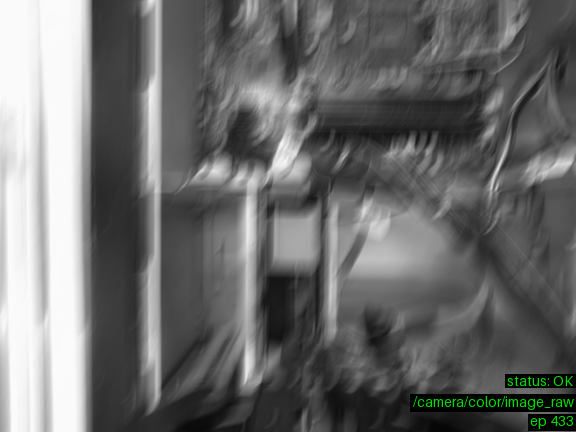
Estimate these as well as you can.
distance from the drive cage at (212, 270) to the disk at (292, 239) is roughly 17.4 cm
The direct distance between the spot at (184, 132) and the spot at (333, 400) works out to 19.4 cm.
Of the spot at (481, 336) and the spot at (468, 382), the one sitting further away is the spot at (481, 336).
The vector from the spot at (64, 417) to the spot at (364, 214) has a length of 32.9 cm.
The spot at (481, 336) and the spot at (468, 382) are 7.7 cm apart.
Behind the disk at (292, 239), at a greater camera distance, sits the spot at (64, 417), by 16.8 cm.
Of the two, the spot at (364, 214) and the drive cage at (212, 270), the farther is the drive cage at (212, 270).
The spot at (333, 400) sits 11.5 cm from the camera.
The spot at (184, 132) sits 24.4 cm from the camera.
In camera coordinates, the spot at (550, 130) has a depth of 26.9 cm.
